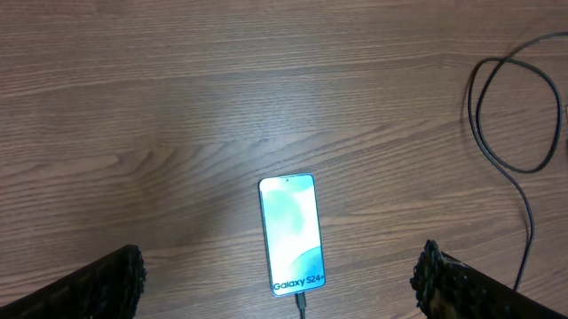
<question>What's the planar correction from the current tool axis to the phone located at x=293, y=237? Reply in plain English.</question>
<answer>It's 0.5 in to the right and 7.6 in down.</answer>
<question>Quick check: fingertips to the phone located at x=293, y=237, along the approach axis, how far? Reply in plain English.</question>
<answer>Roughly 9.2 in ahead of the tips.</answer>
